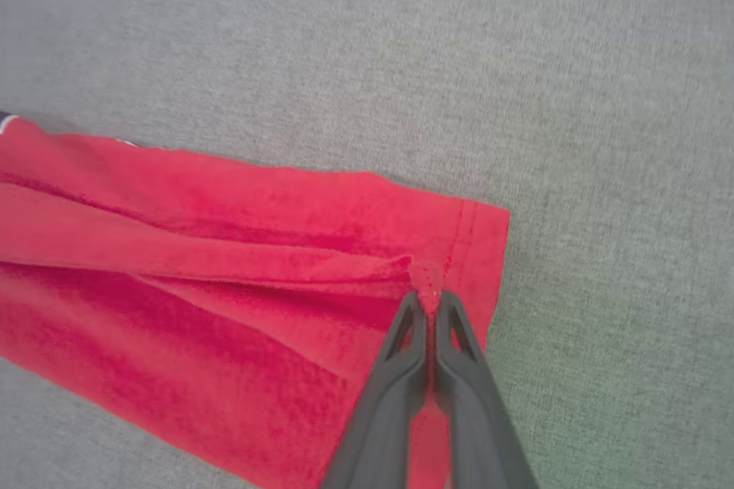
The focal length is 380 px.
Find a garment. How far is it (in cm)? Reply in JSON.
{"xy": [184, 279], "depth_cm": 15.1}
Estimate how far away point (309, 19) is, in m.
0.192
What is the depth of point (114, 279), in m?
0.158
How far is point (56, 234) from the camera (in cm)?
15.3
